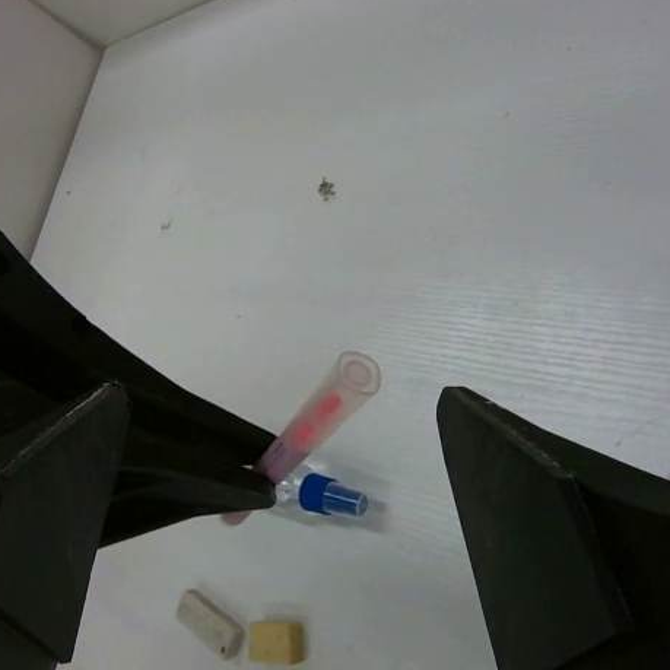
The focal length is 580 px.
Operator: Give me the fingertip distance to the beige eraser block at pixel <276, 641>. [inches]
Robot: Roughly 10.2 in
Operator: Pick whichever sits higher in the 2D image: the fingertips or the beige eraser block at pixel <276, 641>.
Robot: The fingertips
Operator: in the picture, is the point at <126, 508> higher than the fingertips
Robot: No
